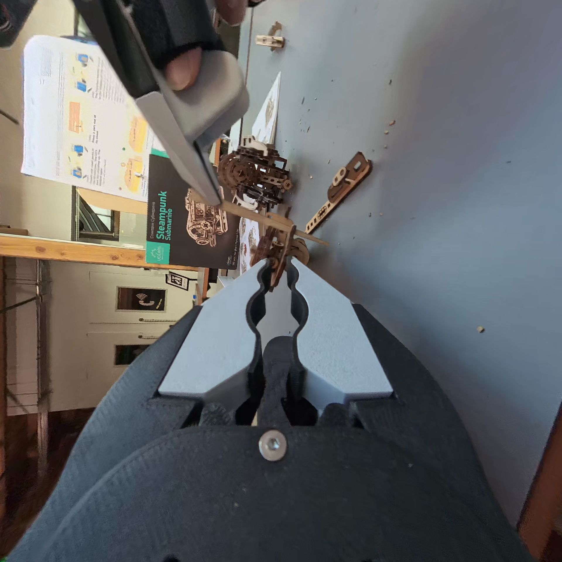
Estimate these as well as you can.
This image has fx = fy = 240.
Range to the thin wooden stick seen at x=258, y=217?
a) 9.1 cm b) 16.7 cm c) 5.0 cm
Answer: b
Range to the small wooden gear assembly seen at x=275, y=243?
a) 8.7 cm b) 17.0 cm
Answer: b
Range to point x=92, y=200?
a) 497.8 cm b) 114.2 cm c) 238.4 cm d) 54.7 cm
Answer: d
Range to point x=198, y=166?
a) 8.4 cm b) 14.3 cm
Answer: b
